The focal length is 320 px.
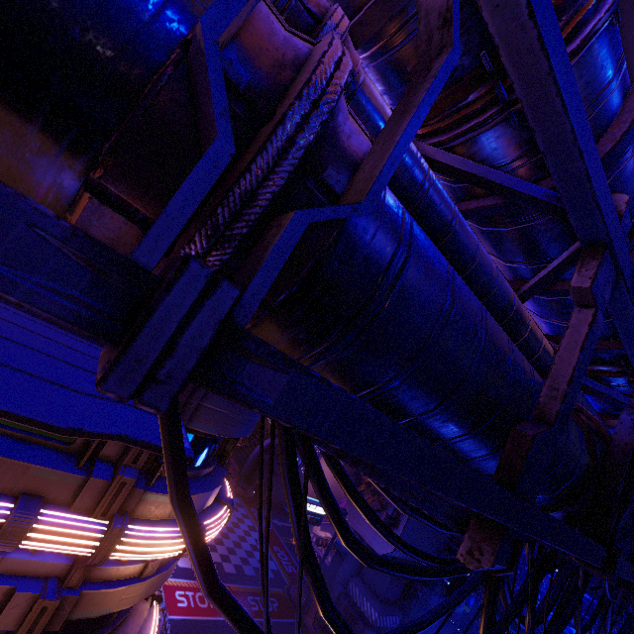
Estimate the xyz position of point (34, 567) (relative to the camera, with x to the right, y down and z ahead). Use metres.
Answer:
(-6.14, 5.43, 6.88)

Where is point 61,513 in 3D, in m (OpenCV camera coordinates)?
(-5.26, 4.05, 6.54)

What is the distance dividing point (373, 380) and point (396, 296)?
532 millimetres

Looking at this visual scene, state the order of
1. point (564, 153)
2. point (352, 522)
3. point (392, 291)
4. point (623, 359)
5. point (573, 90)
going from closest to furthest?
point (392, 291)
point (573, 90)
point (564, 153)
point (623, 359)
point (352, 522)

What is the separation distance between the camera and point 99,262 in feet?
2.34

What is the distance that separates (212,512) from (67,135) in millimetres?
11159

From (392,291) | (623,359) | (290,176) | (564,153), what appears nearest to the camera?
(290,176)

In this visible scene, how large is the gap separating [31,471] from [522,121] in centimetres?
966

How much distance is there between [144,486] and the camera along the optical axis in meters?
7.56

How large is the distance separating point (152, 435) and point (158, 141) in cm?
380

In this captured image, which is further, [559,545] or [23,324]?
[23,324]

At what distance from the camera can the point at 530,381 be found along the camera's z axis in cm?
262

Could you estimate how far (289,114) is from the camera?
3.24 ft

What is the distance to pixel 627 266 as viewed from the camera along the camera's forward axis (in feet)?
8.64

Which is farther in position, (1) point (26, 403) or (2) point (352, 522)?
(2) point (352, 522)

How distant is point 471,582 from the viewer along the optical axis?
4453 millimetres

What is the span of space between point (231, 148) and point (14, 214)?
0.50 metres

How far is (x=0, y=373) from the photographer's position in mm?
3230

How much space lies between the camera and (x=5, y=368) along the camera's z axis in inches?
133

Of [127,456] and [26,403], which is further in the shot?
[127,456]

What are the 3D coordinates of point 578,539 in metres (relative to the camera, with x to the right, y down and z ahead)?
(2.26, 1.93, 2.74)

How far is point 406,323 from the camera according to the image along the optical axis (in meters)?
1.68

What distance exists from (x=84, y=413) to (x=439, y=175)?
470 centimetres
